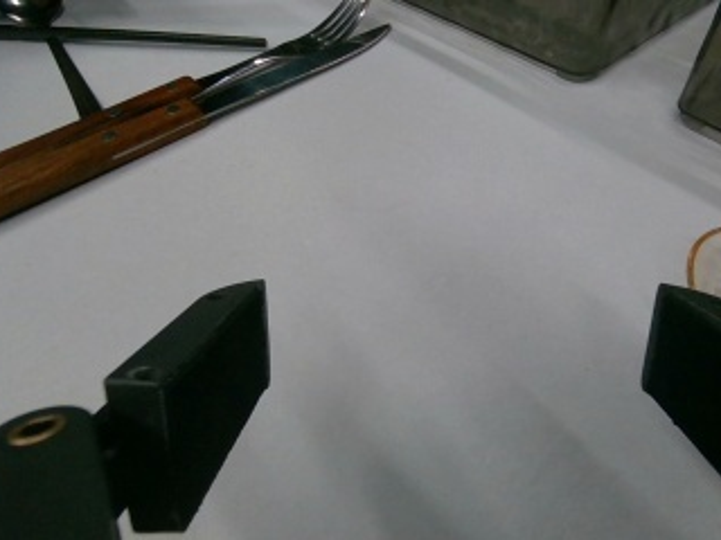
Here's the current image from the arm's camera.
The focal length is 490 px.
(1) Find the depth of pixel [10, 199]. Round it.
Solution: Relative to the camera, pixel [10, 199] sits at a depth of 0.19 metres.
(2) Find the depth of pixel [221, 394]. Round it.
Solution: Relative to the camera, pixel [221, 394] sits at a depth of 0.08 metres.
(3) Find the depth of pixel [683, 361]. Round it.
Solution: Relative to the camera, pixel [683, 361] sits at a depth of 0.08 metres.
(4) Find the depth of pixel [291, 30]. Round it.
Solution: Relative to the camera, pixel [291, 30] sits at a depth of 0.27 metres.
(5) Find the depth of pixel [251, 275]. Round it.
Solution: Relative to the camera, pixel [251, 275] sits at a depth of 0.16 metres.
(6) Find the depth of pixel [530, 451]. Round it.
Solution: Relative to the camera, pixel [530, 451] sits at a depth of 0.12 metres.
